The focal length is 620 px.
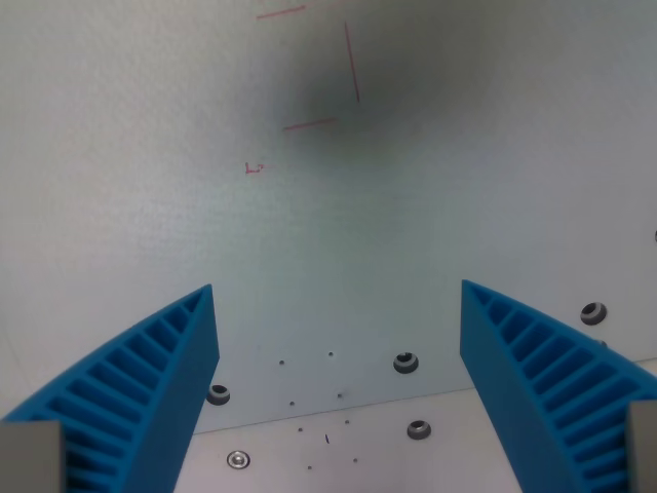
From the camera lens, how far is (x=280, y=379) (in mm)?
456

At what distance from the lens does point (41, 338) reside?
0.440 meters

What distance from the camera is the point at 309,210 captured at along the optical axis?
15.95 inches

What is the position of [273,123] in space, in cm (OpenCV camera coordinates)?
(-3.5, -8.4, 38.3)

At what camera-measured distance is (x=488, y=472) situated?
491mm

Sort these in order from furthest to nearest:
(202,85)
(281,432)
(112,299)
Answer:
(281,432)
(112,299)
(202,85)

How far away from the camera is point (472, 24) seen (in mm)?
363

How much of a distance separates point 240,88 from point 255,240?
0.320 ft

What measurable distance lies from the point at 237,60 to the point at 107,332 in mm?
208

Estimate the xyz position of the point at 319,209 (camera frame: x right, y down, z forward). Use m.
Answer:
(-0.007, -0.034, 0.405)

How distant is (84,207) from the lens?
402mm

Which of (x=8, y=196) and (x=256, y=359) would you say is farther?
(x=256, y=359)

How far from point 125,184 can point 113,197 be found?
0.041ft

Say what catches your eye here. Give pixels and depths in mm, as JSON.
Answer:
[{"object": "pale grey-white board", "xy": [154, 154], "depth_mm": 389}]

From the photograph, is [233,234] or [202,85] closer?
[202,85]

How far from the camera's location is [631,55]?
372 mm

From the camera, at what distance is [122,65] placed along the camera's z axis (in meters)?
0.368

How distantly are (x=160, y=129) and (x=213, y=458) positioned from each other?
25.4 centimetres
